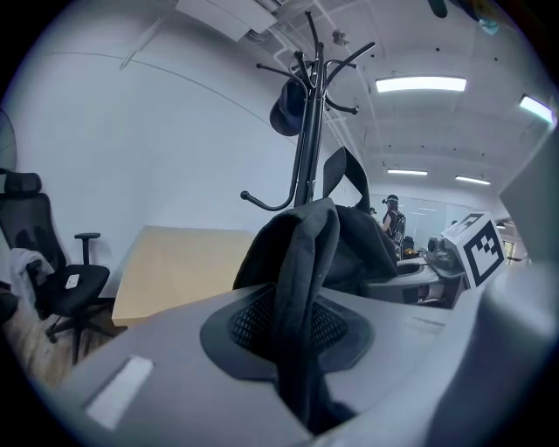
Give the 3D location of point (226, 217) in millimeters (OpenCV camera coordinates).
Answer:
(-564, -31, 1312)

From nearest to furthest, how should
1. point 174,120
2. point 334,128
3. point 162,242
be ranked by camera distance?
point 162,242, point 174,120, point 334,128

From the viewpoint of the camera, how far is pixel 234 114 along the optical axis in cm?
112.8

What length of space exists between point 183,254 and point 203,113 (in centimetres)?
124.3

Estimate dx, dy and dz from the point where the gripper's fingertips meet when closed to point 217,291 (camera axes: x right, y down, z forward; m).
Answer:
(-0.207, 0.170, 0.255)

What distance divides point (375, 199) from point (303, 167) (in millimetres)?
5014

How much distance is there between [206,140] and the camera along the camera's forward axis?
3.313ft

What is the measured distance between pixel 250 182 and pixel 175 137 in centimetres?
85.8

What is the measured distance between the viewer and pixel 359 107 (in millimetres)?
2093

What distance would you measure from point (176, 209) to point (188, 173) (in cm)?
32.9

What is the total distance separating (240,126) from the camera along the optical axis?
3.966ft

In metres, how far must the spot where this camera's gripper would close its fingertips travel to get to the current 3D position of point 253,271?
0.033

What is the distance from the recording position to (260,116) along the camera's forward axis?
135.5 cm

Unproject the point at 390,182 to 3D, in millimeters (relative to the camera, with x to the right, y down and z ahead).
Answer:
(3714, -1283, 3607)

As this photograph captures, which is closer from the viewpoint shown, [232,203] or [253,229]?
[232,203]

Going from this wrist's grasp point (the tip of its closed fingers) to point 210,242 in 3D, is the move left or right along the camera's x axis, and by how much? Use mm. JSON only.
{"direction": "left", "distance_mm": 485}

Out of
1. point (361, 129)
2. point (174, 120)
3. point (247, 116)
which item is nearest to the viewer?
point (174, 120)

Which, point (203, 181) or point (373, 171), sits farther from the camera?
point (373, 171)

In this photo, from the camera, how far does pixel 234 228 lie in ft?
4.586

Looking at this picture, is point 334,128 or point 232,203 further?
point 334,128

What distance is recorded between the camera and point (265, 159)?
60.38 inches

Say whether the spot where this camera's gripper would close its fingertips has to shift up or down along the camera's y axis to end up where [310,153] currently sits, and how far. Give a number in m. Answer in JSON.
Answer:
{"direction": "up", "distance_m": 0.206}

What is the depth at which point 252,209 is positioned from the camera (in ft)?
5.051

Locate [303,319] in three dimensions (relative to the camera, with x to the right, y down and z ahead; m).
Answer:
(0.016, 0.069, 0.078)

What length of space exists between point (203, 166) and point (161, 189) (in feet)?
1.384

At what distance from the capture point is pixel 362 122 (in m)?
2.501

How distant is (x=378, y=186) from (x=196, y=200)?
203.99 inches
